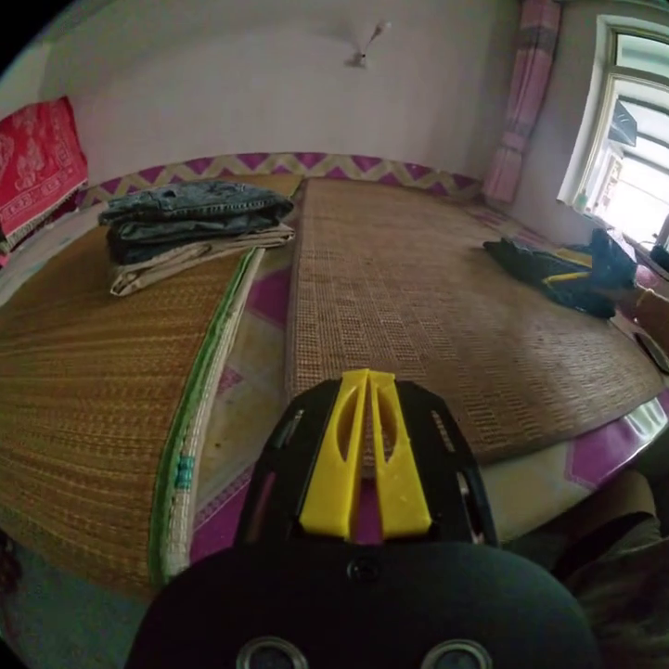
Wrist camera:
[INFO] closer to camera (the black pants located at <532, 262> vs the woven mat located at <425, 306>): The woven mat.
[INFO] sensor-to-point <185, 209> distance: 432 mm.
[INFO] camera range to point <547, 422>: 265 mm.
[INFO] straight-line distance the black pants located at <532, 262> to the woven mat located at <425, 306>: 481 mm.
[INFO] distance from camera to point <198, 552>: 158 mm.
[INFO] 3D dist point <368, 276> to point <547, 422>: 415 mm.
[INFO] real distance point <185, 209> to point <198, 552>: 524 mm.
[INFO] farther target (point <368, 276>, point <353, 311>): Point <368, 276>.
